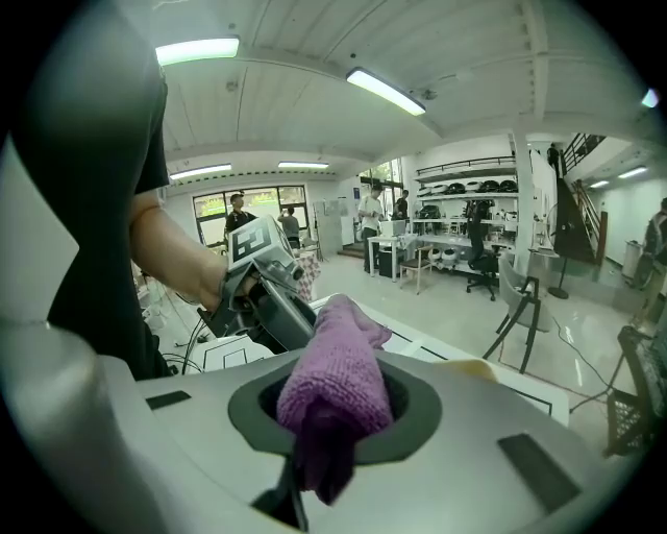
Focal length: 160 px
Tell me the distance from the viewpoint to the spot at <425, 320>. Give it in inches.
66.3 in
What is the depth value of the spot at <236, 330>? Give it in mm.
163 mm
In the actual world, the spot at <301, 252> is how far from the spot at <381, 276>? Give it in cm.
173.9 cm
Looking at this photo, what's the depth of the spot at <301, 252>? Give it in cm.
228.2 cm
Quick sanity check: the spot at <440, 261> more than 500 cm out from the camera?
nope
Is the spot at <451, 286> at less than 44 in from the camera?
nope
